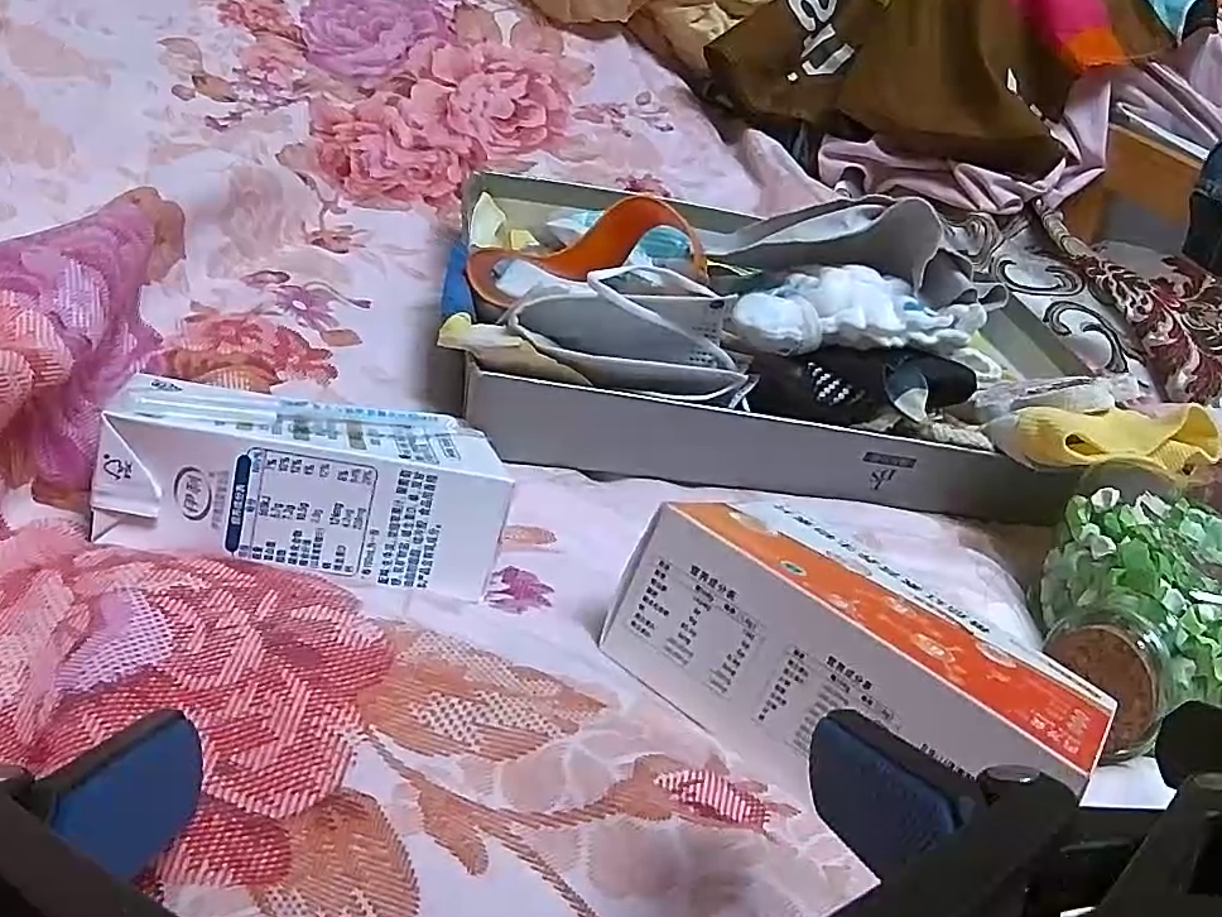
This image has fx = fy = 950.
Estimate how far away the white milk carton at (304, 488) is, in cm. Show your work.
Actual size ≈ 11.1 cm
Edge pixels: (96, 461), (507, 516)
Size in pixels = √((507 − 96)² + (516 − 461)²) = 415 px
Depth = focal length × actual size / size in pixels = 950 × 11.1 / 415 = 25.4 cm
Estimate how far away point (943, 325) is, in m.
0.355
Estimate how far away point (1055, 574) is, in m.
0.327
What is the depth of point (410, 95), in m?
0.667
